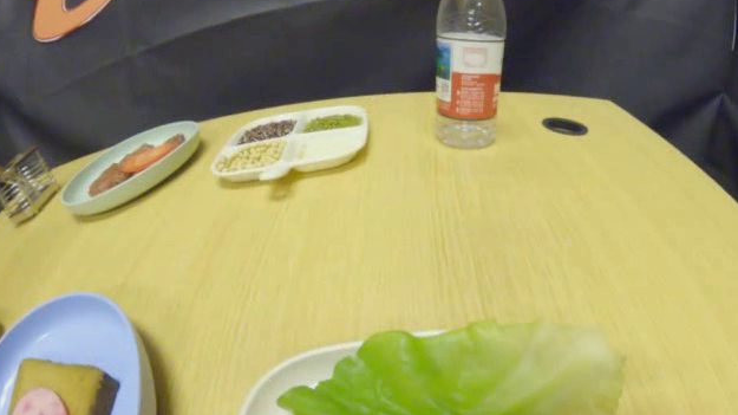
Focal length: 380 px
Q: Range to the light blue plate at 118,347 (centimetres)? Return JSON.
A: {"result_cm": 19.2}
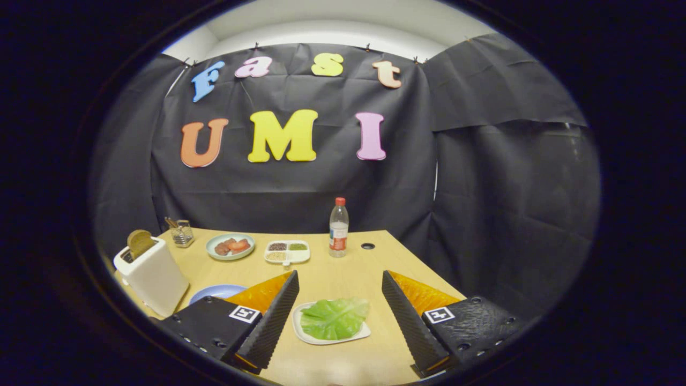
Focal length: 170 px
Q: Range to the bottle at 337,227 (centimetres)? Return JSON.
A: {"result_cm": 54.1}
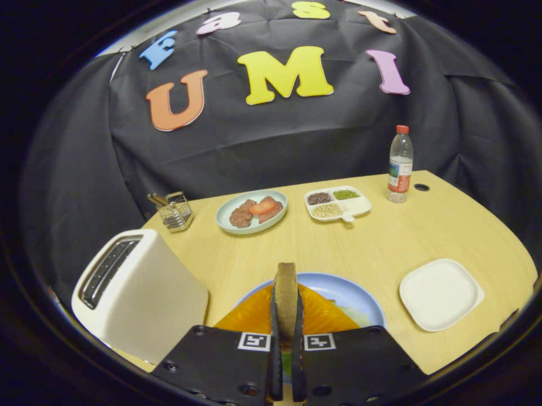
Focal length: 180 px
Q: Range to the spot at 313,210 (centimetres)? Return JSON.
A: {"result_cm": 44.0}
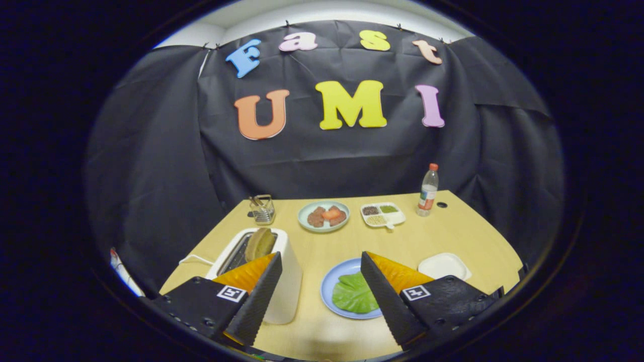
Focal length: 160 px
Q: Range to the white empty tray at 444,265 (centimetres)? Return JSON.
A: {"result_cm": 30.2}
